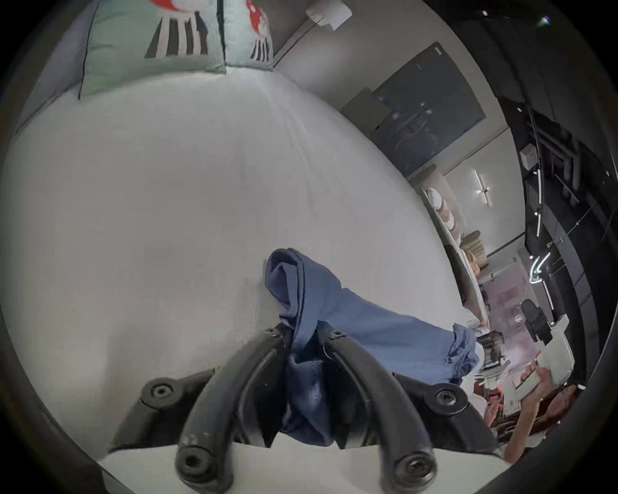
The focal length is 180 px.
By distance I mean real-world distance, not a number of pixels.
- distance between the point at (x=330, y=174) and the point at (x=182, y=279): 31.7 centimeters
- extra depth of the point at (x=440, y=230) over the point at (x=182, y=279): 185.0 centimeters
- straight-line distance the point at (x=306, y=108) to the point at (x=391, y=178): 50.8 centimeters
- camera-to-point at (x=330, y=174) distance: 34.6 centimeters
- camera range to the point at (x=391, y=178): 78.9 centimeters
